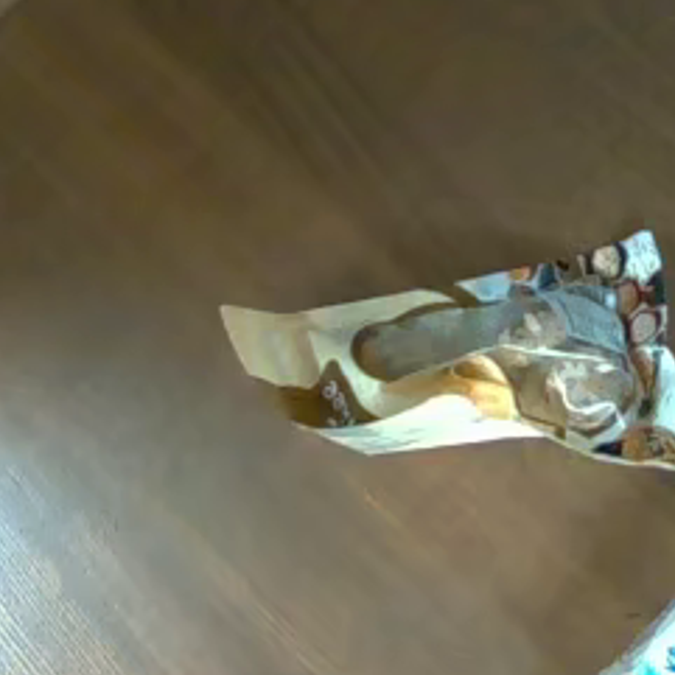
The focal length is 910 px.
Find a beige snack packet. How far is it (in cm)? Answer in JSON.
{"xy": [508, 357], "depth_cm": 41.2}
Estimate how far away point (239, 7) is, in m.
0.522
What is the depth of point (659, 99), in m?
0.487
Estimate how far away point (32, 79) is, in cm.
52.3
